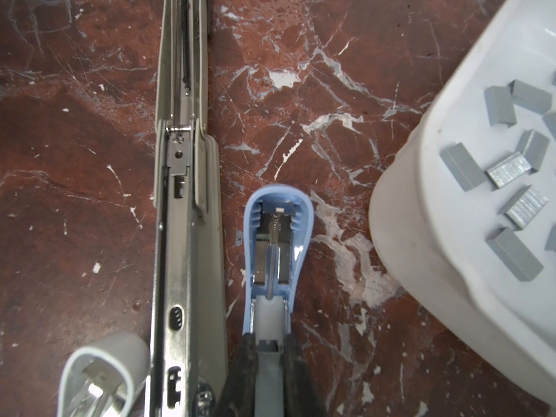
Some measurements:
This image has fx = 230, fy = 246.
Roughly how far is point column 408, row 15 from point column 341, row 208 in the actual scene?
161 mm
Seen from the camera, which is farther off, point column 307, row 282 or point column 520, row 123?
point column 520, row 123
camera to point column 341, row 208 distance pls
145 mm
